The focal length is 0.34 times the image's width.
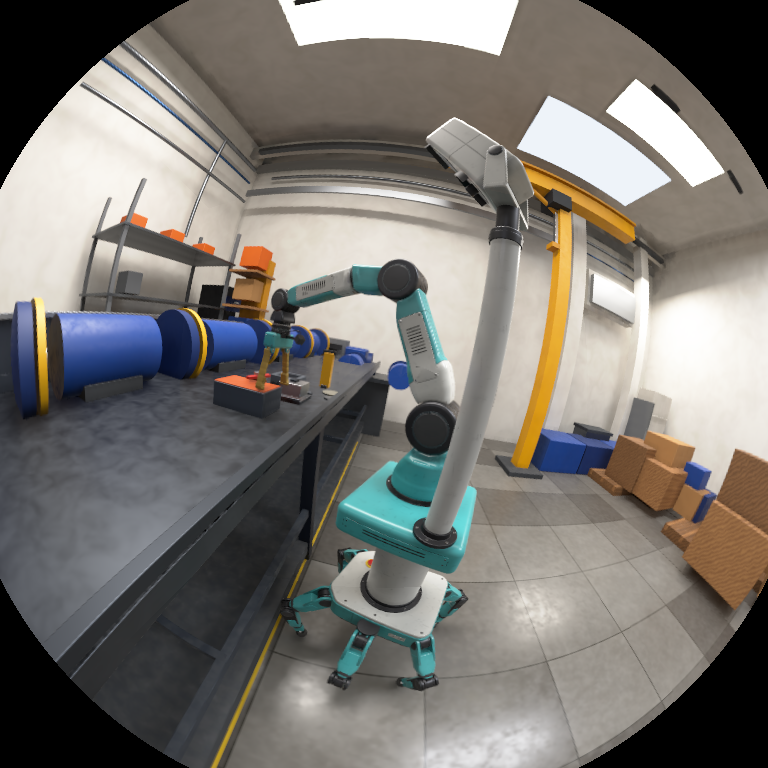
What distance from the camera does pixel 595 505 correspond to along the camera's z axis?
77.65 inches

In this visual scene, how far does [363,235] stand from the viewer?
3580 mm

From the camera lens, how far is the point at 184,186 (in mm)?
2081

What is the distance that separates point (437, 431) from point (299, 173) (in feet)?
16.854

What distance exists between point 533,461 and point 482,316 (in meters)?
3.477

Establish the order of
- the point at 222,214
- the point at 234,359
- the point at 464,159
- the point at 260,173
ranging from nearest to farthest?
the point at 464,159 < the point at 234,359 < the point at 222,214 < the point at 260,173

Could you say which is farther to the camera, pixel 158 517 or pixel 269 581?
pixel 269 581

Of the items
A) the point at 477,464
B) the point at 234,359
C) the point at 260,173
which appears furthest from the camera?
the point at 260,173

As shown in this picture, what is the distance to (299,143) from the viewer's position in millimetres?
2922

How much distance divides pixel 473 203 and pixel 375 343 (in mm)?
2884

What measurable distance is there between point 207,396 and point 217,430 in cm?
30.4

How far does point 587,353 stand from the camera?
3.595 m

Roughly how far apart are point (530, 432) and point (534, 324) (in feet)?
6.285

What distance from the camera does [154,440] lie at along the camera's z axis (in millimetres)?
414

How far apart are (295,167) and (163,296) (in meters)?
3.165

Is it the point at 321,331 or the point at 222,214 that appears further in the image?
the point at 222,214

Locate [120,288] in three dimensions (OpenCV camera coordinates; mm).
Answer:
(-2552, -925, 1451)

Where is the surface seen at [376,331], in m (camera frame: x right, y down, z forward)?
(-0.111, -0.779, 3.799)

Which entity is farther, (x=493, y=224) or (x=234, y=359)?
(x=493, y=224)

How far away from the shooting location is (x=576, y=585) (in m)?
0.969

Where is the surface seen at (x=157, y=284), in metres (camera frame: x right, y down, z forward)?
(-3.053, -1.341, 2.369)

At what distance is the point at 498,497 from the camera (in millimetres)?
2125

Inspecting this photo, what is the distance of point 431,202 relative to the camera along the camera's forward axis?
302.9cm
